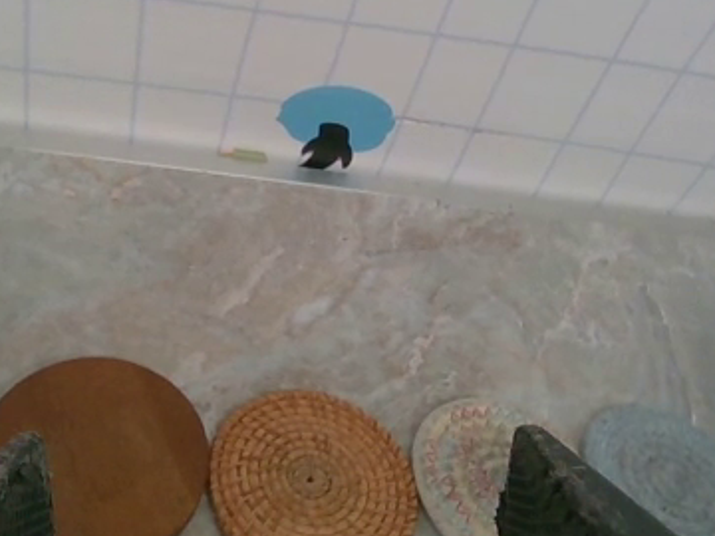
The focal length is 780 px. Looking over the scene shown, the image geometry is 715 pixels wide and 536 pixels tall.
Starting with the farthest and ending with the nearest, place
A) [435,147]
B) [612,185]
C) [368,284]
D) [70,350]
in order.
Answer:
[612,185], [435,147], [368,284], [70,350]

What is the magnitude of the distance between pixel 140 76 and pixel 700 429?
43.8cm

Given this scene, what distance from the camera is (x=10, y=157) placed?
508 millimetres

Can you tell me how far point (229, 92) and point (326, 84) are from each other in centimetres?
7.3

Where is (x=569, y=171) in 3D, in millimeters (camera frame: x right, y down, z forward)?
(175, -82, 670)

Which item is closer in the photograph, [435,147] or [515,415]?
[515,415]

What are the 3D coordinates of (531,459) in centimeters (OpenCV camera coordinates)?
(1.9, 2.1, 8.9)

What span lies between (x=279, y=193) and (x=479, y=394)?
19.8cm

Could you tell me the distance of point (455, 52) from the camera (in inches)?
22.55

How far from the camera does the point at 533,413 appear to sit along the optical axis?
47.9 centimetres

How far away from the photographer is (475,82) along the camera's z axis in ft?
1.950

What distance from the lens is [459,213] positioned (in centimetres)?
60.4

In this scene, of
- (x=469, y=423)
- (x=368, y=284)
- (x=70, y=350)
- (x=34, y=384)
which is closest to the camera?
(x=34, y=384)

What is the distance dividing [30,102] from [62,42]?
58 mm

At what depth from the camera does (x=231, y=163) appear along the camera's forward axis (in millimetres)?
598

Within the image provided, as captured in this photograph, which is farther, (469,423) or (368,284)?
(368,284)

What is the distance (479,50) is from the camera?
575 mm

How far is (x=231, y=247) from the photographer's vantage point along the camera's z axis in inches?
19.99

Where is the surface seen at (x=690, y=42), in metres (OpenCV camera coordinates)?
(0.246, -0.168, 0.596)

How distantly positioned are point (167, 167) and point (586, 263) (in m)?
0.317

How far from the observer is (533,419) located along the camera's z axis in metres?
0.476

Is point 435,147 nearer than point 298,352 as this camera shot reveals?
No

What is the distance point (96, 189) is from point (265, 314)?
0.488 ft
